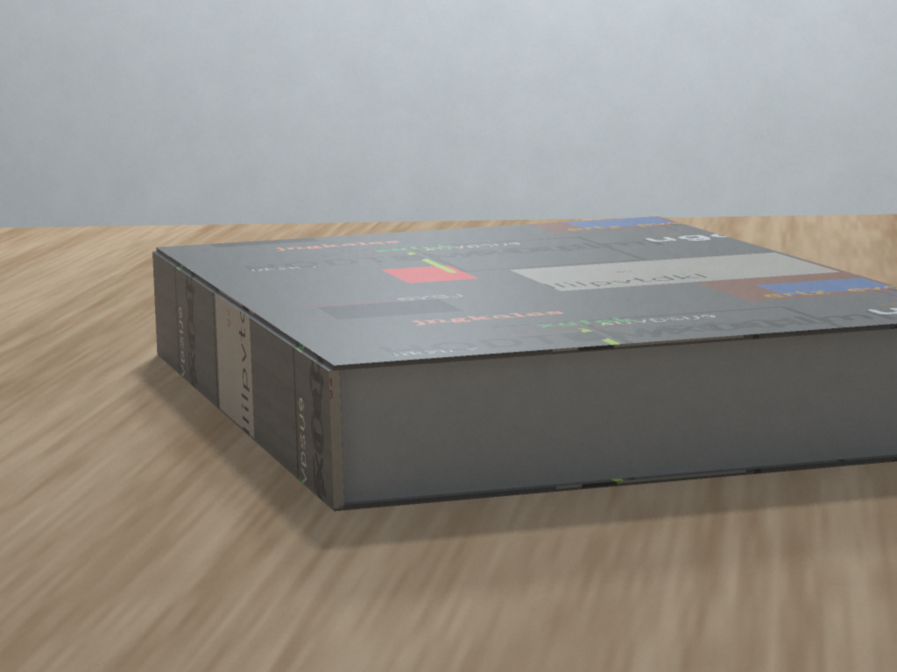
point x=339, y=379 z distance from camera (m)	0.50
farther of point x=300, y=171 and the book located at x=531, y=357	point x=300, y=171
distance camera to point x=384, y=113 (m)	3.12
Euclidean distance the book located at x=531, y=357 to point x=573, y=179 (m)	2.59
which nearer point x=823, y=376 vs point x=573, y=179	point x=823, y=376
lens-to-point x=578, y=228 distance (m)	0.70
